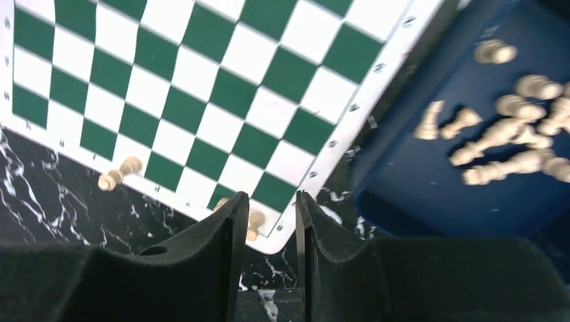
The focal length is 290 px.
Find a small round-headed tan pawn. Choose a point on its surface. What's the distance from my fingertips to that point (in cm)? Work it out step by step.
Where the fingertips would meet: at (270, 198), depth: about 14.9 cm
Small round-headed tan pawn: at (256, 217), depth: about 30.5 cm
Forward = object depth - fingertip depth = 30.5 - 14.9 = 15.6 cm
Right of the fingertips: about -2.2 cm
Down from the fingertips: about 3.9 cm
Total distance = sqrt(forward^2 + right^2 + down^2) = sqrt(15.6^2 + (-2.2)^2 + 3.9^2) = 16.2 cm
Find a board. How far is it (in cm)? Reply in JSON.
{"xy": [222, 88], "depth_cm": 25.5}
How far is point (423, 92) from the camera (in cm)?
19.4
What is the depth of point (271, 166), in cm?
28.0
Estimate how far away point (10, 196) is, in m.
0.353
